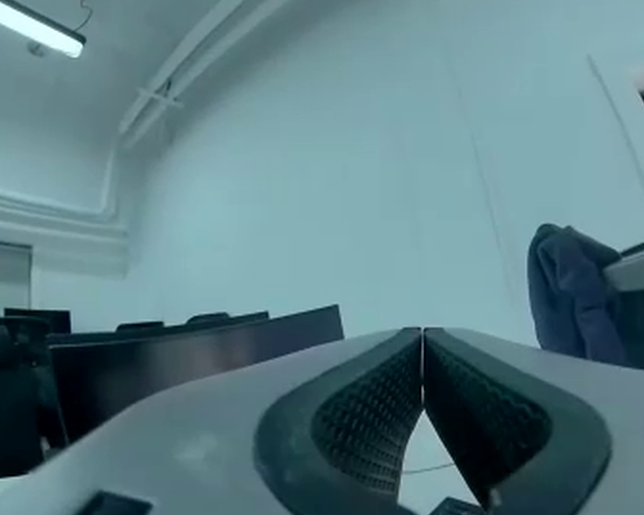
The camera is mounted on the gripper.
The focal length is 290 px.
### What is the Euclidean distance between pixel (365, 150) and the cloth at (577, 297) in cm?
111.3

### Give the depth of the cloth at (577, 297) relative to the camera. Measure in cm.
17.9

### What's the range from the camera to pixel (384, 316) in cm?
110.4

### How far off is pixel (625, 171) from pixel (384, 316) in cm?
98.3

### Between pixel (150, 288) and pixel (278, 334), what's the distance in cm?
267.9

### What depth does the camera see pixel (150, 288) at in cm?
280.7

